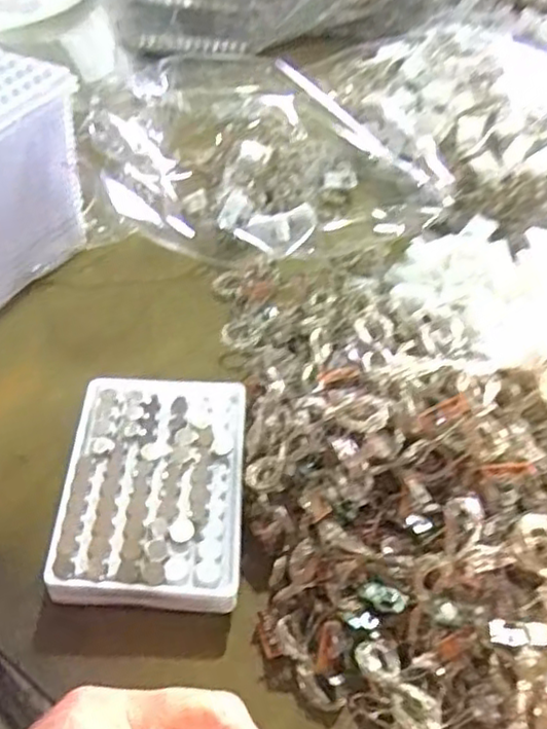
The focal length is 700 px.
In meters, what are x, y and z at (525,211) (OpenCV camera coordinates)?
(0.176, -0.108, 0.505)

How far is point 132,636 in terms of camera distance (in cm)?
34.3

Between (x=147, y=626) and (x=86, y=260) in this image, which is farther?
(x=86, y=260)

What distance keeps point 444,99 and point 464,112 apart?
2.2 cm

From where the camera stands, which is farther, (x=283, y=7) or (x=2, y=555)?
(x=283, y=7)

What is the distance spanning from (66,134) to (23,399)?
0.19 m

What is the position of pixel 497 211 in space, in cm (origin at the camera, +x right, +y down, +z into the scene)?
(15.9, -11.0, 51.4)

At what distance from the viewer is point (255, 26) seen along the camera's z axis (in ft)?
2.39

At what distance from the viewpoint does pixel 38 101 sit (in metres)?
0.45

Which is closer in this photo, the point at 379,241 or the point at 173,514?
the point at 173,514

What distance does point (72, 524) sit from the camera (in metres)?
0.35

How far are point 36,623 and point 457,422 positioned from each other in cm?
23.2

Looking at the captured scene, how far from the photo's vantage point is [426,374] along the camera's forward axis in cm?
37.6

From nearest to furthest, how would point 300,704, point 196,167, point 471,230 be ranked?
1. point 300,704
2. point 471,230
3. point 196,167

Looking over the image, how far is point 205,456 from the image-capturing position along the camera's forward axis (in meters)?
0.38

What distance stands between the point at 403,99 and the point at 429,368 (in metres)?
0.30

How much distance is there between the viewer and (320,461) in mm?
367

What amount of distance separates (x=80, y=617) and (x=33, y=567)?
0.128 feet

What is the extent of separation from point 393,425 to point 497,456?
2.05 inches

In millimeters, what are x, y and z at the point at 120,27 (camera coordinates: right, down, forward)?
(-170, -374, 748)

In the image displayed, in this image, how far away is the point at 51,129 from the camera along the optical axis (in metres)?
0.46

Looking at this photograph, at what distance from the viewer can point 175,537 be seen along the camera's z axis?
352mm

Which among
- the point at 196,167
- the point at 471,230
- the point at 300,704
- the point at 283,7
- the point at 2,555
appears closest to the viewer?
the point at 300,704
